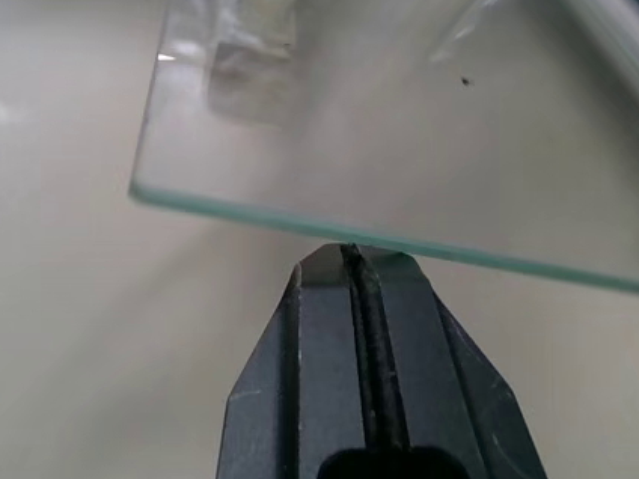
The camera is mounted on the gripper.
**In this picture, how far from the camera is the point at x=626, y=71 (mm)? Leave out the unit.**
178

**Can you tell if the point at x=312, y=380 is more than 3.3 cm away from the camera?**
Yep.

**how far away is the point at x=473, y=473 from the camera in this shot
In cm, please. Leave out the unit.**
5.8

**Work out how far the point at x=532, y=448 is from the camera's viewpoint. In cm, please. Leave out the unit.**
6.1

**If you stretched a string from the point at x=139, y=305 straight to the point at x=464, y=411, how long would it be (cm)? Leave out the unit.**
8.4

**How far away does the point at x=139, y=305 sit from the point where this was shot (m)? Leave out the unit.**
0.128

